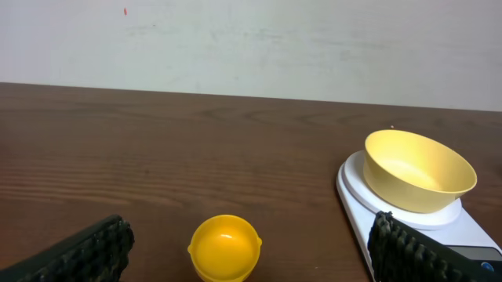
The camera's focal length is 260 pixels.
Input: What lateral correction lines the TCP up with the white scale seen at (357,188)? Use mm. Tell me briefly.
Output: That's 130 mm right.
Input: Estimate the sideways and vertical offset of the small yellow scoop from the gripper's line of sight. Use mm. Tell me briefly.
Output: 28 mm left and 143 mm down, roughly.
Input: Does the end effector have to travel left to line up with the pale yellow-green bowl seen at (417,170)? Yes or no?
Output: No
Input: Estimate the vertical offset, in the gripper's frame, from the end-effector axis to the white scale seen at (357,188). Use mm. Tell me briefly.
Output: It's 119 mm down in the gripper's frame.
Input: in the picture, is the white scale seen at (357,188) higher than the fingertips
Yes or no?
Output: Yes.
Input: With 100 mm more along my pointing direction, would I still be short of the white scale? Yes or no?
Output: Yes
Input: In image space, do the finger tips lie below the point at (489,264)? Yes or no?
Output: No.
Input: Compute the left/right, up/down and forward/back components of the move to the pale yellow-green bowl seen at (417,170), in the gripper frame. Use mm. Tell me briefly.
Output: Shift 221 mm right, 112 mm down and 218 mm forward.
